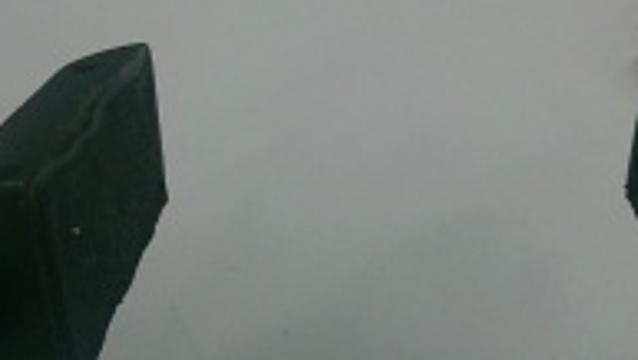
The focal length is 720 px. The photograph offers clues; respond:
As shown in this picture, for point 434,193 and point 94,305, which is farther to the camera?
point 434,193

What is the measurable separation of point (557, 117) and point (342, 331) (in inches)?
3.58

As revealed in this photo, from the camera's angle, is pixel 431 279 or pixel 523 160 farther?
pixel 523 160

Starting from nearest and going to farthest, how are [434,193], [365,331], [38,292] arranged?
[38,292] → [365,331] → [434,193]

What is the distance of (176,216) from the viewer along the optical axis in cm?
17.5

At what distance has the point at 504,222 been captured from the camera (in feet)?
0.581

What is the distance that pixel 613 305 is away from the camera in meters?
0.164

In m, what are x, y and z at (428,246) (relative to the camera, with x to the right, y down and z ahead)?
(0.026, 0.016, 0.172)

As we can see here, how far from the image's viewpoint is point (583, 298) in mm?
165

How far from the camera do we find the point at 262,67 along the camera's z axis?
0.208 m

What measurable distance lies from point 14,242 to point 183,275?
0.091 metres

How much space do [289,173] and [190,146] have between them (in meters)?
0.027

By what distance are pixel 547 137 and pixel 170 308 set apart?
0.357ft

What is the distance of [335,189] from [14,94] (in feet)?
0.303

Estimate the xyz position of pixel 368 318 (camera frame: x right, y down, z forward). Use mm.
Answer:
(11, 30, 160)

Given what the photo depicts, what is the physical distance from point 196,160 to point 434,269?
66 millimetres

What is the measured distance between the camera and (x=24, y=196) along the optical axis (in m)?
0.073

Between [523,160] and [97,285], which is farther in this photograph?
[523,160]

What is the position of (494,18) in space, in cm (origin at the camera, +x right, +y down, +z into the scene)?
(5.7, -5.2, 22.6)

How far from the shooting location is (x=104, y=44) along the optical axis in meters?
0.212

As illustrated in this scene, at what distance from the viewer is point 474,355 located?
156 millimetres

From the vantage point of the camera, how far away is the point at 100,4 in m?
0.224

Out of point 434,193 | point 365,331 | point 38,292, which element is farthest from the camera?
point 434,193
